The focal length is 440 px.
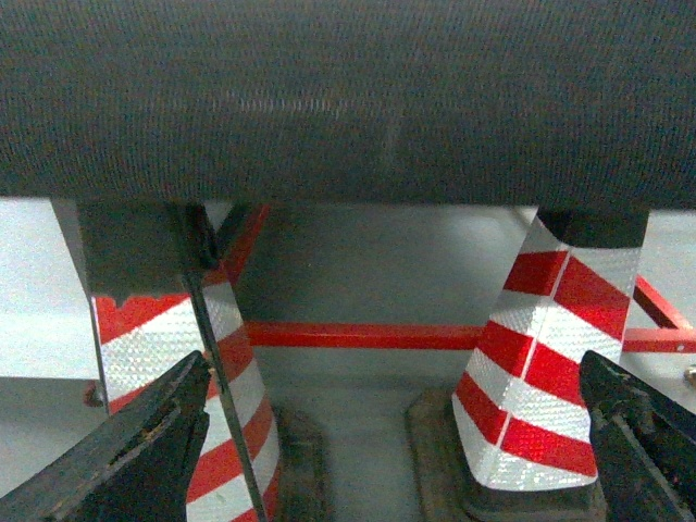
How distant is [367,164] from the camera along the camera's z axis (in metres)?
0.13

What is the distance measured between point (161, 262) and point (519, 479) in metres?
0.57

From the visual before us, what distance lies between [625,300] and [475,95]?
0.60m

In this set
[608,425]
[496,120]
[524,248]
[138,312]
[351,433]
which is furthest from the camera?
[351,433]

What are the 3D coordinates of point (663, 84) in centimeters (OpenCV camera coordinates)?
(8.4, -5.2, 12.0)

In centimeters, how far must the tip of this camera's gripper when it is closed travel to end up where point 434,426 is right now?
82.4

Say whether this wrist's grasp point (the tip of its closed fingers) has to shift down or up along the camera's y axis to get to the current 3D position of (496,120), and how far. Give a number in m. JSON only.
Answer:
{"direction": "up", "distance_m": 0.065}

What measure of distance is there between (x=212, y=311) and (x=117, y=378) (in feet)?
0.39

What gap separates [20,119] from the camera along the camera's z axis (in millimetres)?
121

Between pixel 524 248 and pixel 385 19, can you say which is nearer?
pixel 385 19

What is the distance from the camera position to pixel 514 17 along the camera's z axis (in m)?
0.11

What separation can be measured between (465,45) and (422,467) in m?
0.80

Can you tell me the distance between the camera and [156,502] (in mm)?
73

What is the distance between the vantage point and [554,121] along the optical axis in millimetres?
124

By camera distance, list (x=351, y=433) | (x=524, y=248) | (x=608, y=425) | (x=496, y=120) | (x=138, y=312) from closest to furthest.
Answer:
(x=608, y=425) → (x=496, y=120) → (x=138, y=312) → (x=524, y=248) → (x=351, y=433)

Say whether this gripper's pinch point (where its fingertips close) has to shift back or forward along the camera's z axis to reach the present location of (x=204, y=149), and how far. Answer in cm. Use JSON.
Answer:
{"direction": "forward", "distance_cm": 2.7}

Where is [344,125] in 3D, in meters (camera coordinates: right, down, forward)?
(-0.004, -0.041, 0.124)

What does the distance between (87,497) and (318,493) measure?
71.0cm

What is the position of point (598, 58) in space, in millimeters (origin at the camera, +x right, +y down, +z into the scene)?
(65, -58, 118)

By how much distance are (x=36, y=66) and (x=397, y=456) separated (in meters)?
0.85

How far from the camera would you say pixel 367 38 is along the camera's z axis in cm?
11.3

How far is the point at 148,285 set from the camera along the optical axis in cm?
39.2

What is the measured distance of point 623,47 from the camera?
11.8cm

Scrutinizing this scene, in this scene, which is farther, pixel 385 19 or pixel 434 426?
pixel 434 426

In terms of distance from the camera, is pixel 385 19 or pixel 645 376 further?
pixel 645 376

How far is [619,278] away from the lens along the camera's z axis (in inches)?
22.95

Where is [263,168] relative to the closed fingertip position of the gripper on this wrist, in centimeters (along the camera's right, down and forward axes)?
(-3.7, -5.4, 3.2)
